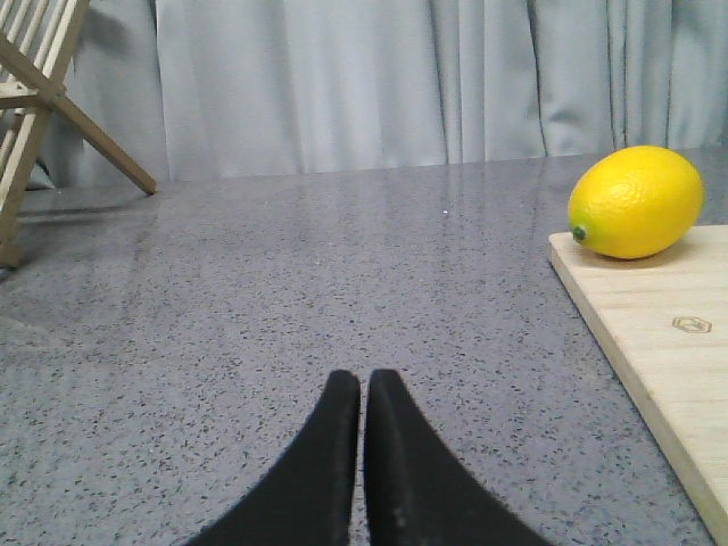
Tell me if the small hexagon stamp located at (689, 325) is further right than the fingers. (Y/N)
Y
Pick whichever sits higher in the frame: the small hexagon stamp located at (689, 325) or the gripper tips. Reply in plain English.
In the frame, the small hexagon stamp located at (689, 325) appears higher than the gripper tips.
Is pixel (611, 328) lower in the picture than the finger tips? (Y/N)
N.
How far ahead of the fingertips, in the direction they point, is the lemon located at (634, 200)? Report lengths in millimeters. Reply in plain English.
Approx. 213mm.
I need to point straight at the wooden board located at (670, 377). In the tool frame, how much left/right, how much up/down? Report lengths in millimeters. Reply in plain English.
In the gripper's frame, pointing the fingers straight at the wooden board located at (670, 377) calls for a shift of 132mm right and 63mm down.
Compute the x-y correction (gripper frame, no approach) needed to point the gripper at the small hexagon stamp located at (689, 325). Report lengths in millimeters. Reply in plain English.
The in-plane displacement from the gripper axis to the small hexagon stamp located at (689, 325) amounts to 161mm right and 60mm down.
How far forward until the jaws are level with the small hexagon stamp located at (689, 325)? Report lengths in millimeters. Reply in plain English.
The small hexagon stamp located at (689, 325) is 147mm ahead.
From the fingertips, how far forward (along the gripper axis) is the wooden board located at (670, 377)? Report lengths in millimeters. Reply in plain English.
The wooden board located at (670, 377) is 108mm ahead.
